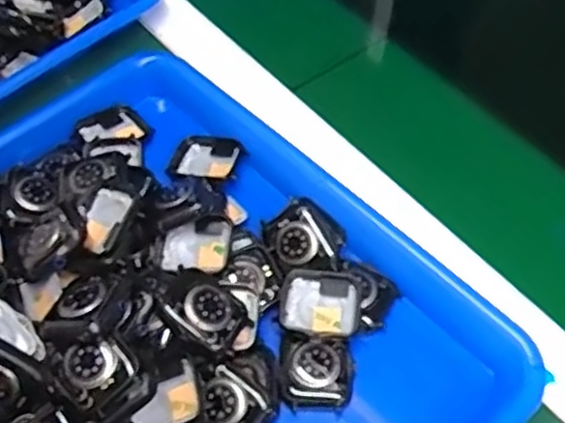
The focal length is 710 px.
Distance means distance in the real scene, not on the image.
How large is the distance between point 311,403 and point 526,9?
2.638 feet

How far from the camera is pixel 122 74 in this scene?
1.554ft

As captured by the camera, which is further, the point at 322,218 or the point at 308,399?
the point at 322,218

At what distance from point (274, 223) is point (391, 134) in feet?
2.461

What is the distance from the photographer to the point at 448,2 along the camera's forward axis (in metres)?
0.996

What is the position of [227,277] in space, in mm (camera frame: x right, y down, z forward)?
(-30, 36, 385)

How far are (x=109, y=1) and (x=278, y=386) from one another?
0.324 meters

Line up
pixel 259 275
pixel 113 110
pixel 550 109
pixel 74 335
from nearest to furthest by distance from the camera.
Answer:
pixel 74 335
pixel 259 275
pixel 113 110
pixel 550 109

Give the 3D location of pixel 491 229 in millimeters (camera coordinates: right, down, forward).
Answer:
(340, 29, 1160)

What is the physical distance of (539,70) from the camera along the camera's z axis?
40.47 inches

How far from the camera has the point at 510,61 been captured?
3.421 feet

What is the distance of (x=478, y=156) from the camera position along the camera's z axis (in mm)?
1130

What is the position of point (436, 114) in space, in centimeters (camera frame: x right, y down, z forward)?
(23.9, -15.1, 110.8)

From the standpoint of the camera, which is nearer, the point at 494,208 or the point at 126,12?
the point at 126,12

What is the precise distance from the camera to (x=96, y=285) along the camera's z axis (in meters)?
0.355

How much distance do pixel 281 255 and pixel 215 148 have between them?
0.096m

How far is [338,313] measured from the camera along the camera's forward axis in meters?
0.387

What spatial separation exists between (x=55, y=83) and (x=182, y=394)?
0.818 ft

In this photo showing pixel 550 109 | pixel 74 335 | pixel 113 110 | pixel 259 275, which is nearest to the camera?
pixel 74 335

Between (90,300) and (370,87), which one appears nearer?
(90,300)

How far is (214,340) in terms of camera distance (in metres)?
0.356

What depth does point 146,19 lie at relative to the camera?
53.4cm

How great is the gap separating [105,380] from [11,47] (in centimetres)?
27.8
